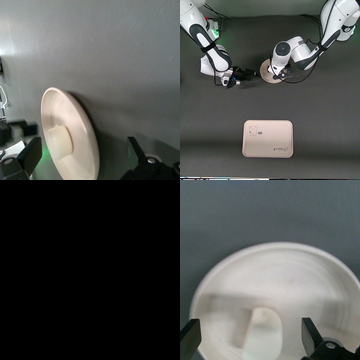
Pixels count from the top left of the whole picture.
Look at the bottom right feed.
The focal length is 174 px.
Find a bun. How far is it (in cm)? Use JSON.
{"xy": [262, 336], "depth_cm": 20.5}
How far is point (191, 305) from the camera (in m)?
0.219
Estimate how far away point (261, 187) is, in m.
0.173
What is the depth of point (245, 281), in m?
0.197
